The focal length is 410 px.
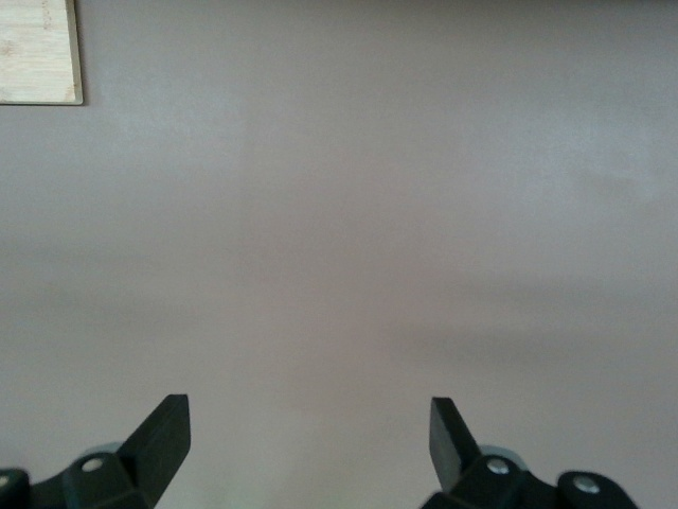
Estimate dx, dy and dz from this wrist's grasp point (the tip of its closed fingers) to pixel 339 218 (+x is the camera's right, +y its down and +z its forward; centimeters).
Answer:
(0.8, -11.2, 41.2)

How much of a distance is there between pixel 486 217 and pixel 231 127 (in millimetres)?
373

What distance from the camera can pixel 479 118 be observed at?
1.797 feet

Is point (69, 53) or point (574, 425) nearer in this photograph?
point (69, 53)

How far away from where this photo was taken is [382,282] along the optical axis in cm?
59.3

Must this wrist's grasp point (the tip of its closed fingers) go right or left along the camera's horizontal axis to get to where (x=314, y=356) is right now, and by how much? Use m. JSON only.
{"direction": "left", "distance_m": 0.031}

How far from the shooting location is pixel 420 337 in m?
0.609

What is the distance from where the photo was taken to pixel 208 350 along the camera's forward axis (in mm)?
617

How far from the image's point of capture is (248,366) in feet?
2.038

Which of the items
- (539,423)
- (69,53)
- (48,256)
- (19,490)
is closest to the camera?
(19,490)

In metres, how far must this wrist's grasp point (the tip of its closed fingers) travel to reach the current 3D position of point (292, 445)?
0.543

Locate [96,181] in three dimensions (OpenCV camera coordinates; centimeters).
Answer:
(-34.3, -10.4, 57.0)

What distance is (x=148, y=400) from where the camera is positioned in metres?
0.634

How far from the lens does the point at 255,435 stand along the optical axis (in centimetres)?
64.4

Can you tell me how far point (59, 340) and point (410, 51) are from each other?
657 millimetres

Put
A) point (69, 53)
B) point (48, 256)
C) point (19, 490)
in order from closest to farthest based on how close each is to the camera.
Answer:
point (19, 490) → point (69, 53) → point (48, 256)

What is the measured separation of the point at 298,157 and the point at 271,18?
0.586 feet

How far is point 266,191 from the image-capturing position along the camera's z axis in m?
0.570

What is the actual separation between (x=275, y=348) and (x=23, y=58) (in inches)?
20.08

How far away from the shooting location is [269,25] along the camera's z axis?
0.528 m

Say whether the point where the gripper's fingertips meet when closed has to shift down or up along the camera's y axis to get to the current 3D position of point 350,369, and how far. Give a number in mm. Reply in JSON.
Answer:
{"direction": "down", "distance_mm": 112}

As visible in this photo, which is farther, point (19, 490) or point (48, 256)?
point (48, 256)

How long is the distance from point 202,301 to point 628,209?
0.622 metres

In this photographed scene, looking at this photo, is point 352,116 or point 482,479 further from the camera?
point 352,116

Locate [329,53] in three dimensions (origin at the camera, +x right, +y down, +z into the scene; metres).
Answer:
(-0.015, -0.265, 0.534)

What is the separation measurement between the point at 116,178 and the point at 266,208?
21.4 centimetres

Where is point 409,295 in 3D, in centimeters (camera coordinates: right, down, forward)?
(9.8, 5.7, 59.7)
